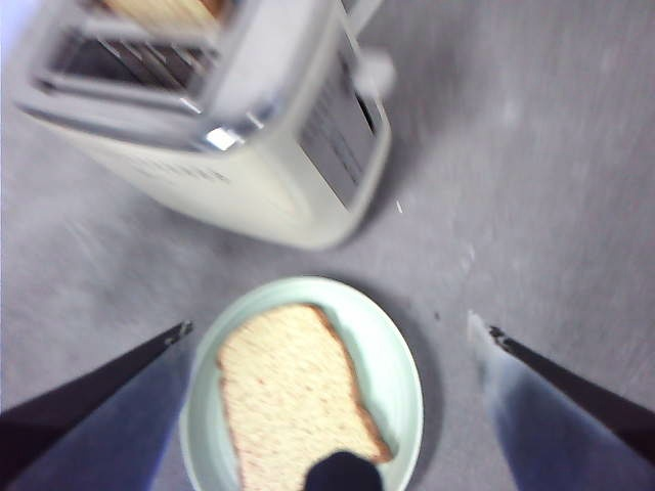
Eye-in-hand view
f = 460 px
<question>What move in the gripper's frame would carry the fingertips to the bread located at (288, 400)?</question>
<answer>Move the gripper 3.7 centimetres left, 17.4 centimetres down and 17.9 centimetres forward.</answer>
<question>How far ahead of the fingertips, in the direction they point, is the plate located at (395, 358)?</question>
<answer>Approx. 18.5 centimetres.</answer>
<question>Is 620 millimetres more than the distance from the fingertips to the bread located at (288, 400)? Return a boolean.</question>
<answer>True</answer>
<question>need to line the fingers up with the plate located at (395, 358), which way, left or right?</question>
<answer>Confirmed: right.</answer>
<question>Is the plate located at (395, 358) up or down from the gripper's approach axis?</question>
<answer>In the gripper's own frame, the vertical direction toward the plate located at (395, 358) is down.</answer>
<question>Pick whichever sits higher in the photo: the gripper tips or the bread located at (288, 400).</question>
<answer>The gripper tips are higher in the photo.</answer>
